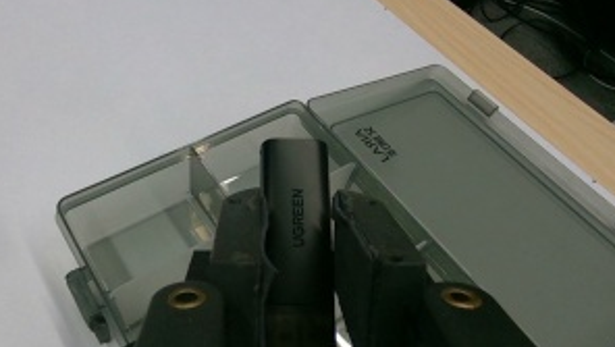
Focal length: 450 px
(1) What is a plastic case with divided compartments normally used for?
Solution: It is normally used for storing and sorting small items.
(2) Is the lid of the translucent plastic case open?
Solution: Yes, the lid of the case is open.
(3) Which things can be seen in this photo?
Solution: A black gripper, a small black device, a translucent grey plastic case, a white surface with a wood-coloured edge and some dark cables are in view.
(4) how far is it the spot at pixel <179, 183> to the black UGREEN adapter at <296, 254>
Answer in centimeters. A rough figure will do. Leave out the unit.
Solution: 15
